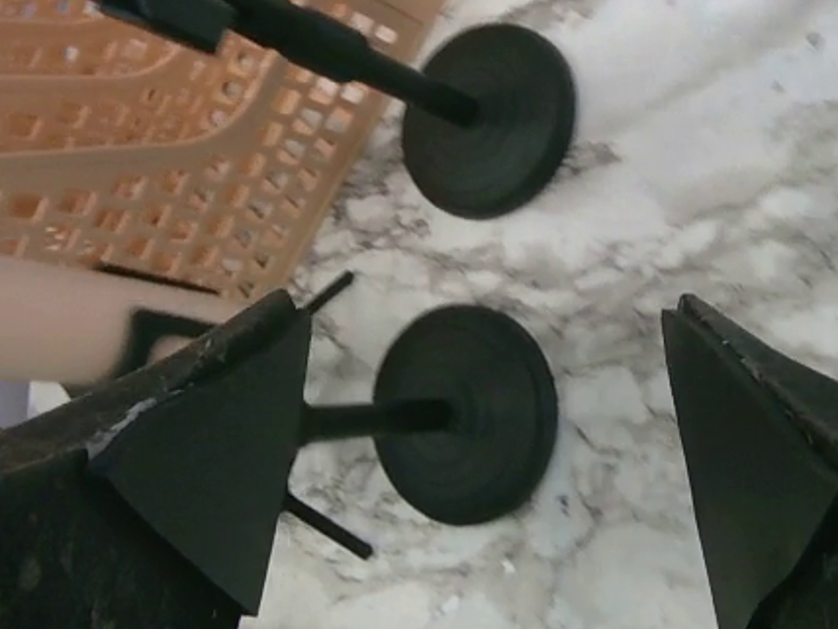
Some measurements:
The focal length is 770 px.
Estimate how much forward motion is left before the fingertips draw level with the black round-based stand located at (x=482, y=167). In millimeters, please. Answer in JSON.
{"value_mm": 200}
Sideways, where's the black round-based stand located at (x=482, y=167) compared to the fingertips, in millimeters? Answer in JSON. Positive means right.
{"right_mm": -9}
